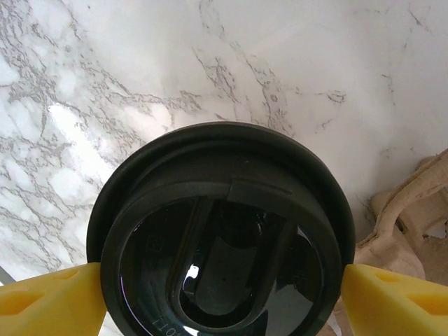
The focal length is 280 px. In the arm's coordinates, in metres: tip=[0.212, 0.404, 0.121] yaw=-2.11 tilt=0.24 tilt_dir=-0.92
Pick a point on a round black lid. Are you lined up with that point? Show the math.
Round black lid: at (224, 231)
Where the gripper would land: (225, 276)
Gap right in the image: about 0.000 m
Gap up in the image: about 0.018 m
Image right, in the arm's axes = (cos(yaw), sin(yaw)) = (cos(-2.11), sin(-2.11)) = (-0.513, -0.858)
Image up, in the arm's axes = (-sin(yaw), cos(yaw)) = (0.858, -0.513)
Move = gap right * image right + gap up * image up = 0.000 * (-0.513, -0.858) + 0.018 * (0.858, -0.513) = (0.015, -0.009) m
Goal = tip + move = (0.212, 0.404) + (0.015, -0.009) = (0.227, 0.395) m
Length of the move = sqrt(0.015^2 + (-0.009)^2) = 0.017 m
Lined up (within 0.02 m)? 0.017 < 0.02, so yes
